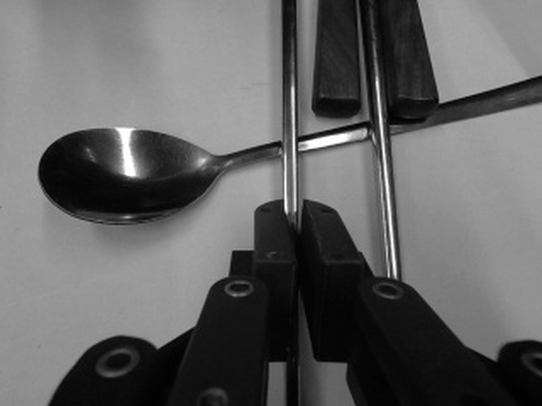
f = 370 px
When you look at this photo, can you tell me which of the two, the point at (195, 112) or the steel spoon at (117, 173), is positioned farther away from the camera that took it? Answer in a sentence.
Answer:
Of the point at (195, 112) and the steel spoon at (117, 173), the more remote from the camera is the point at (195, 112).
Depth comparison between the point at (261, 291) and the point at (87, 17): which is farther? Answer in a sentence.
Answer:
Given the point at (261, 291) and the point at (87, 17), the farther one from the lens is the point at (87, 17).
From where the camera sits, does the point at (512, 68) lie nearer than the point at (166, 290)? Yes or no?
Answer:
no
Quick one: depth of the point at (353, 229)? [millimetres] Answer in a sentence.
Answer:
Looking through the camera, the point at (353, 229) is about 116 millimetres away.
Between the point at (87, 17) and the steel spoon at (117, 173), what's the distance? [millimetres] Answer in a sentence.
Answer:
distance from the point at (87, 17) to the steel spoon at (117, 173) is roughly 86 millimetres
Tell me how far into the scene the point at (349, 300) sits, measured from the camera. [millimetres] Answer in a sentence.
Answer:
Measured from the camera, the point at (349, 300) is 70 millimetres away.
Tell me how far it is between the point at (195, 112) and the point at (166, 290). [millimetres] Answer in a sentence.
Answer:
As the crow flies, the point at (195, 112) to the point at (166, 290) is 64 millimetres.
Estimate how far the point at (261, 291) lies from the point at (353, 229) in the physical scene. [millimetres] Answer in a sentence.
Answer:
The actual distance between the point at (353, 229) and the point at (261, 291) is close to 60 millimetres.
